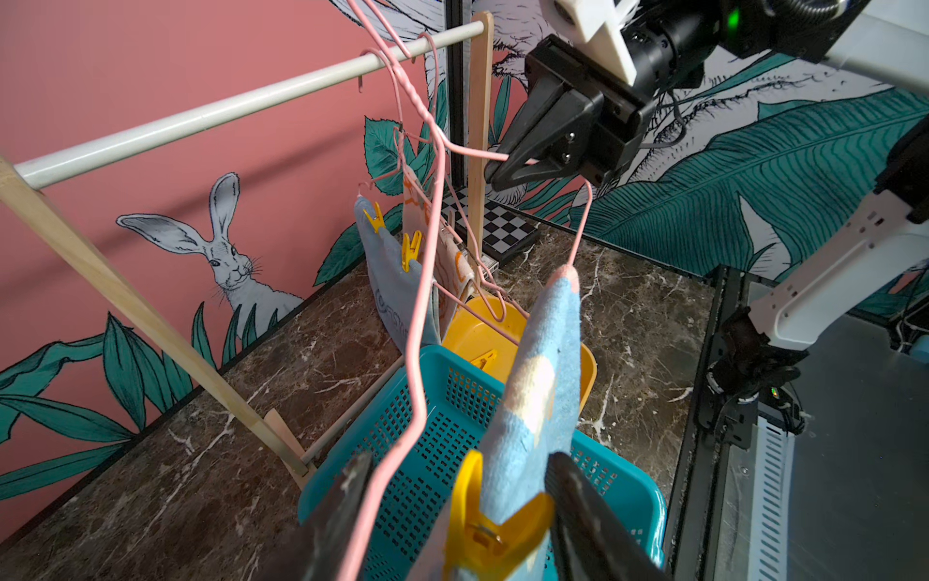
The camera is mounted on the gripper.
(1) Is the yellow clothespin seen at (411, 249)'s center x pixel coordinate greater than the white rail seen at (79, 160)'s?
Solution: Yes
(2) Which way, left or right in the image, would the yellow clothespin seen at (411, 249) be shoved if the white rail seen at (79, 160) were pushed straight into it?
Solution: Right
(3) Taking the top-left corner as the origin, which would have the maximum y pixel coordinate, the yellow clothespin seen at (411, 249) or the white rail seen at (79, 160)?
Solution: The yellow clothespin
